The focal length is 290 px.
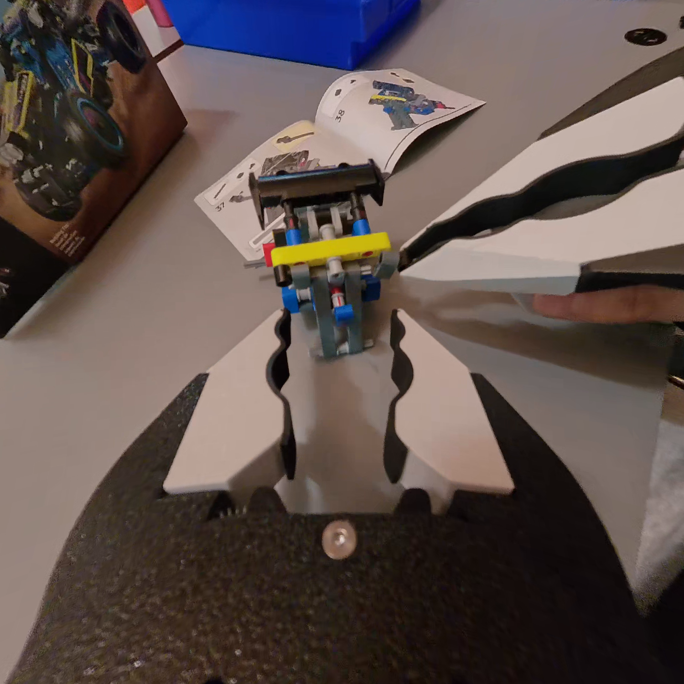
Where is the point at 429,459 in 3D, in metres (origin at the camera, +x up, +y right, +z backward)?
(-0.028, 0.021, -0.067)

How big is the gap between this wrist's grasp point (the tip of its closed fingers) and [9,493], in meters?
0.21

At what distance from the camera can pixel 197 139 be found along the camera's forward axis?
0.29 metres

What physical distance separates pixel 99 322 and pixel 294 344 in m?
0.14

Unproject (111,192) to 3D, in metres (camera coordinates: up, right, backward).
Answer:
(0.125, -0.193, -0.241)

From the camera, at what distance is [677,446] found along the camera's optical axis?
143 mm

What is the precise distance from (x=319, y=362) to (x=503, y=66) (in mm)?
357

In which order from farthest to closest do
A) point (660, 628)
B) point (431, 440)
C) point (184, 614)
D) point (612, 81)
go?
point (612, 81)
point (660, 628)
point (431, 440)
point (184, 614)

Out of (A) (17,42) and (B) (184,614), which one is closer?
(B) (184,614)

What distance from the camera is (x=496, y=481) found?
2.48 inches

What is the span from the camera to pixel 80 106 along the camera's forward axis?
0.683 feet

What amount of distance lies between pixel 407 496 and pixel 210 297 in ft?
0.63

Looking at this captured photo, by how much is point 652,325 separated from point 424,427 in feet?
0.59

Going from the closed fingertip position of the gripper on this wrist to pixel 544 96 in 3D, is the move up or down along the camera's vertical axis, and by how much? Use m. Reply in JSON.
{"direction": "up", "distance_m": 0.208}

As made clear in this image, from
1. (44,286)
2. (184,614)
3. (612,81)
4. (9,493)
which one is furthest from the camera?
(612,81)

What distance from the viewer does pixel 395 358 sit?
10.6cm

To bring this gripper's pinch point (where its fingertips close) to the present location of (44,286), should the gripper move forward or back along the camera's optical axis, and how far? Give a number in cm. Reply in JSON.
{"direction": "forward", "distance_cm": 6.2}

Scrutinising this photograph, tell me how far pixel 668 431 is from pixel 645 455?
0.03 metres

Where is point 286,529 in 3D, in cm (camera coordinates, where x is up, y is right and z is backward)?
(-3.4, -1.0, -5.1)

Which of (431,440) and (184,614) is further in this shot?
(431,440)

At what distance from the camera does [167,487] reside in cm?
6.2

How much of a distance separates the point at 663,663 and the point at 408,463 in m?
0.14

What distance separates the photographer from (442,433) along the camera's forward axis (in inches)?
2.91

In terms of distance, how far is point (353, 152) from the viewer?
24.5 centimetres

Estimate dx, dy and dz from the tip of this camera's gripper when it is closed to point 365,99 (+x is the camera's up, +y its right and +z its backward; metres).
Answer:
(0.195, 0.020, -0.095)

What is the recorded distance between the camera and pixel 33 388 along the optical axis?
187 millimetres

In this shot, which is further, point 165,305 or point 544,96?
point 544,96
